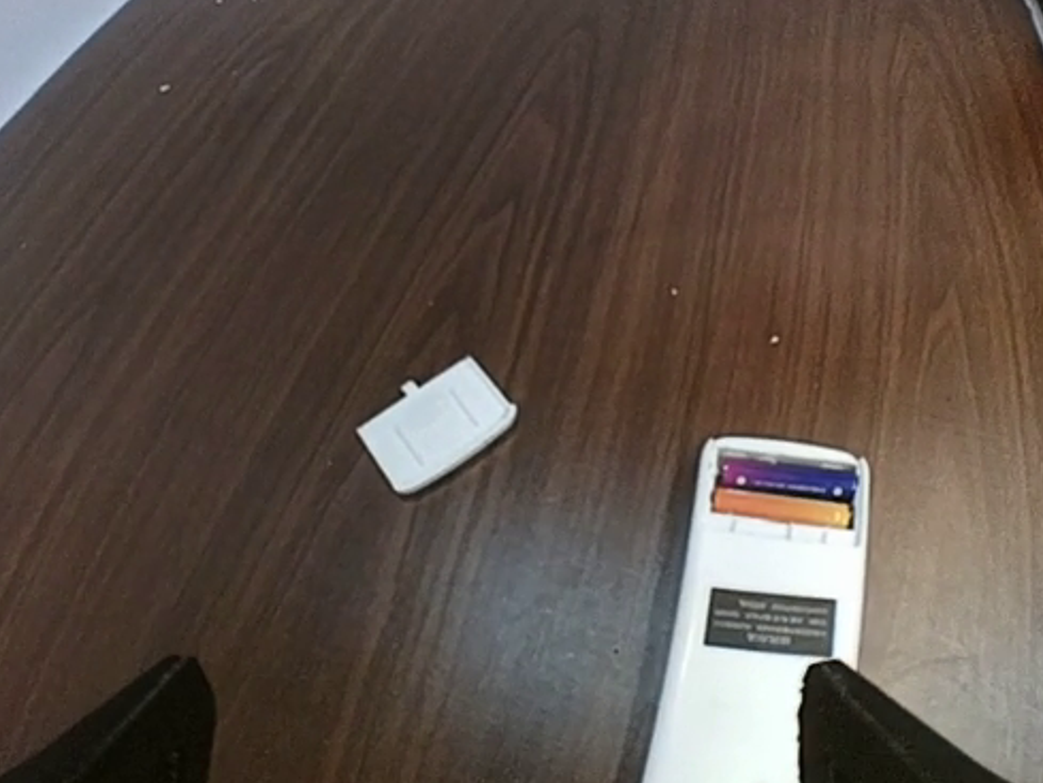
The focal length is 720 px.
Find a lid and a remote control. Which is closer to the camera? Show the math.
Lid: at (436, 425), depth ≈ 24.7 cm
Remote control: at (756, 658), depth ≈ 17.3 cm
Comparison: 17.3 < 24.7
Closer to the camera: remote control
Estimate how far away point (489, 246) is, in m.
0.293
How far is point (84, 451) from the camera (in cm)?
26.9
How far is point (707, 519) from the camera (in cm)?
20.0
